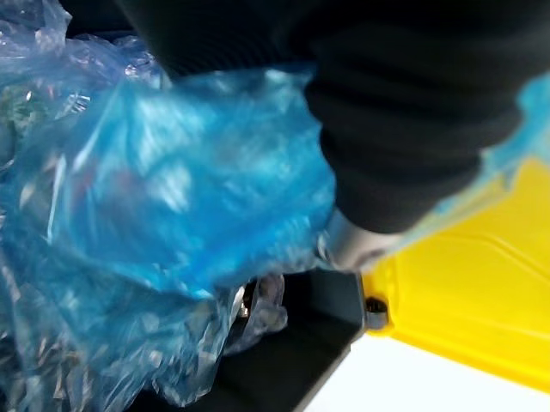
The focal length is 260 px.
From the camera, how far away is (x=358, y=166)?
6.8cm

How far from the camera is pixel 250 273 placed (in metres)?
0.122

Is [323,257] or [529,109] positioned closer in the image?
[323,257]

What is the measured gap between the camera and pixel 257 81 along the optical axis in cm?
8.3

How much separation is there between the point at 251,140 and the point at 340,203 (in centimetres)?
3.8

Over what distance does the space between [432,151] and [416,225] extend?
0.120ft

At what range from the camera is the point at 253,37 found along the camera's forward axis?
0.056 m

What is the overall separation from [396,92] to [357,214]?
0.042 meters

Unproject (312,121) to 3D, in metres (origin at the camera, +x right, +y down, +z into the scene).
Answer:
(0.009, -0.029, 0.082)

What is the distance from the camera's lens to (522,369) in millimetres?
239

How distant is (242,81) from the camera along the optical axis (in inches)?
3.37

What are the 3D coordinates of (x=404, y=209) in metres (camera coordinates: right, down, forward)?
(0.034, -0.001, 0.075)

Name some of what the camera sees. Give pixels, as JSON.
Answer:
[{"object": "bag", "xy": [171, 198]}]

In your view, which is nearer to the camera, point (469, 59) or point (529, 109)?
point (469, 59)

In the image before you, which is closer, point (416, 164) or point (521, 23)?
point (521, 23)

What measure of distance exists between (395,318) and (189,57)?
34.0 centimetres

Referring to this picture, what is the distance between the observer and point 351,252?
0.102 m

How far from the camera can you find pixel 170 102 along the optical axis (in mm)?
94
